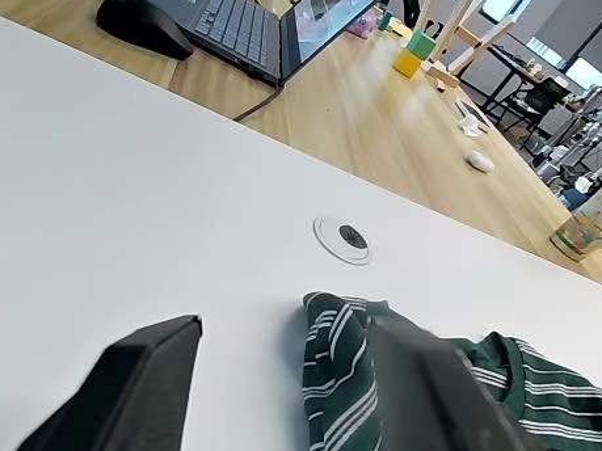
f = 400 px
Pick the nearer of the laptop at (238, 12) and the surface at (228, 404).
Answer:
the surface at (228, 404)
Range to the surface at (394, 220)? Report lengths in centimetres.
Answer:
42.6 centimetres
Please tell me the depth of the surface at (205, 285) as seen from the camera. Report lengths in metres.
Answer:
0.234 metres
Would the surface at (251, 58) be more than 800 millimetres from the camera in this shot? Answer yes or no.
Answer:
no
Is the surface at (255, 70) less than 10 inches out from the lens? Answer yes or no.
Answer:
no
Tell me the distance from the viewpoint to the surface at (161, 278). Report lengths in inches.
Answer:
8.8 inches
